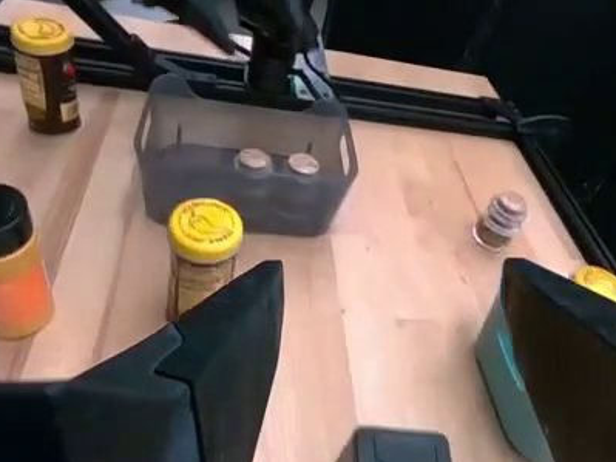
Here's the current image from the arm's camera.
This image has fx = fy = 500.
Is the lid near (x=204, y=221) positioned to the left or right of the gripper in this frame? -> left
How far ahead along the tool axis is the lid near (x=204, y=221) from the TCP? -> about 8.2 in
